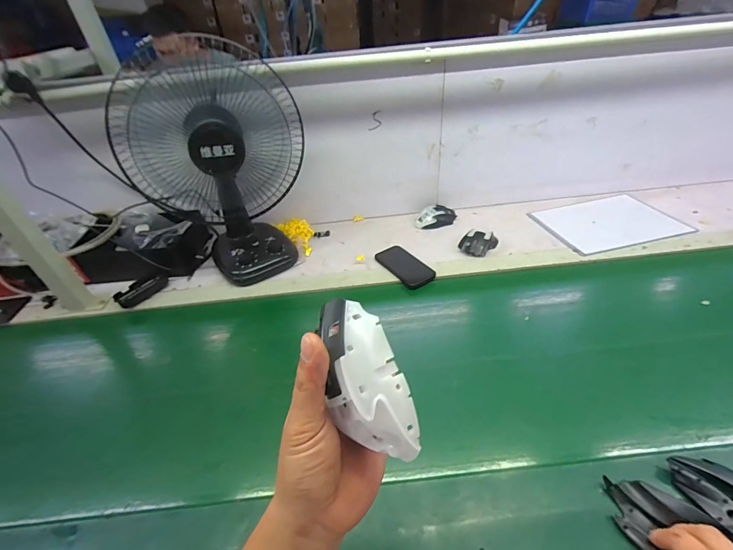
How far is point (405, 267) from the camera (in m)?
0.814
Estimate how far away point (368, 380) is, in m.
0.222
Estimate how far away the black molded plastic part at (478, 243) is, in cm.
85.0
